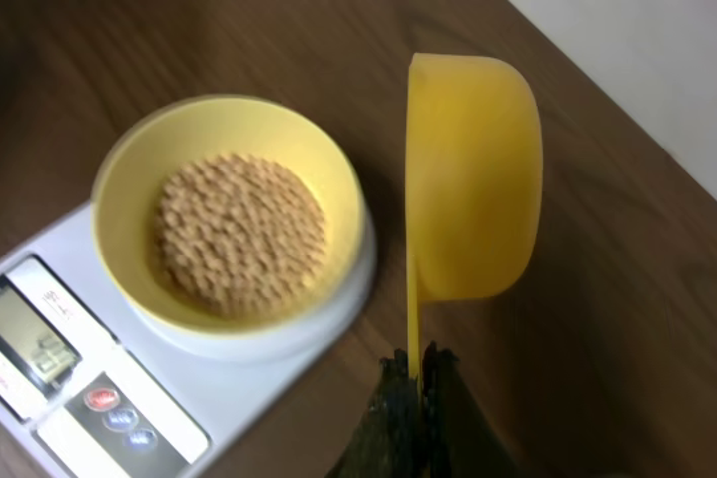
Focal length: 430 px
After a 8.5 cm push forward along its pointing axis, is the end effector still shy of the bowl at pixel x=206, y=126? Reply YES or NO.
YES

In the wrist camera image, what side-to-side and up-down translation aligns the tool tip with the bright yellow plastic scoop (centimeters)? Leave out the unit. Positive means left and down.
-1.5, -5.5

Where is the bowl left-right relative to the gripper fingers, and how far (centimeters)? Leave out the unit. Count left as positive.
10.4

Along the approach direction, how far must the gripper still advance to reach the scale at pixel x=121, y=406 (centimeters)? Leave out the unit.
9.2

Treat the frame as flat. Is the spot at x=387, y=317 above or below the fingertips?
above

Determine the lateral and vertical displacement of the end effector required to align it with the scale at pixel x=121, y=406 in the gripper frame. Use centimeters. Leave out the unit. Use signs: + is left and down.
14.8, 10.1

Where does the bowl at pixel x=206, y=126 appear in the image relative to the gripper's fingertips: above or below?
above

